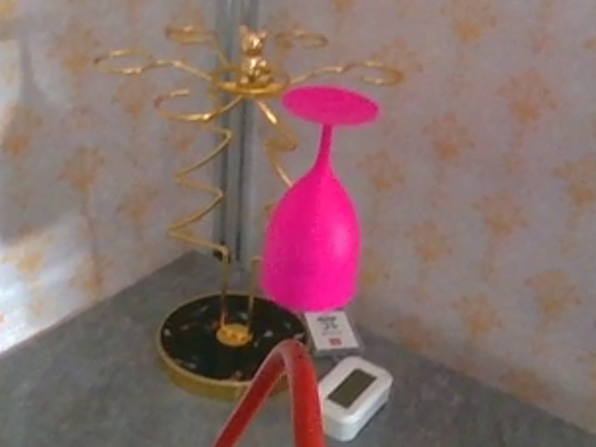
more remote of the surface at (252, 310) and the surface at (284, 217): surface at (252, 310)
d(the surface at (366, 316), the surface at (313, 335)) (cm): 12.3
the surface at (457, 227) range from camera (cm): 81.0
the surface at (313, 335) observed depth (cm): 81.6
the surface at (372, 442) z distance from camera (cm): 70.3
